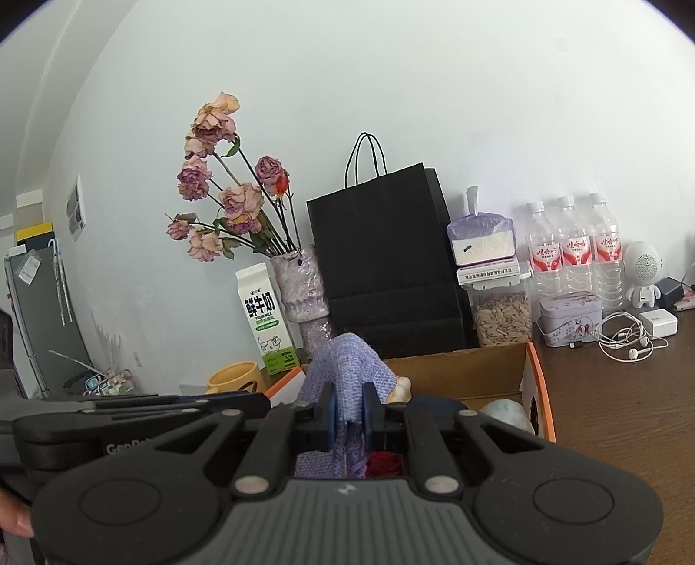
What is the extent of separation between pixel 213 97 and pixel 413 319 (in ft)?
2.805

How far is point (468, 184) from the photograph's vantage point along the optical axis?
551 millimetres

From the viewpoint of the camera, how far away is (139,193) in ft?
3.395

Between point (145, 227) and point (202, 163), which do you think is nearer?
point (202, 163)

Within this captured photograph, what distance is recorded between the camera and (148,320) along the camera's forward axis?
49.47 inches

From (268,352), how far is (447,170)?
20.62 inches

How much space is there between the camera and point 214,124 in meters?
0.402

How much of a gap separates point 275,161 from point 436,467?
569mm

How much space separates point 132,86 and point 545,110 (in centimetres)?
153.4

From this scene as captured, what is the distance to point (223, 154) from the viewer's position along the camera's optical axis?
0.762 meters

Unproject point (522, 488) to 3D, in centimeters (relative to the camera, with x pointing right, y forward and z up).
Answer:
(3.4, 5.0, -3.4)

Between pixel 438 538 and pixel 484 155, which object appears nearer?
pixel 438 538

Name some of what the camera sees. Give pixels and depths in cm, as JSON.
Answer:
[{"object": "cloth", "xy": [343, 361], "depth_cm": 14.7}, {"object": "box", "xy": [539, 383], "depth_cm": 25.4}]

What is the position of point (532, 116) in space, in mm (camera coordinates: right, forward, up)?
(341, 446, 366)

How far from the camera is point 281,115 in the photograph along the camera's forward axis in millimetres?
672

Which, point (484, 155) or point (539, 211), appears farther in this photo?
point (484, 155)

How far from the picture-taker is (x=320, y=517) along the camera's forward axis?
1.85 inches

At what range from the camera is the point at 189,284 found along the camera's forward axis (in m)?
1.021
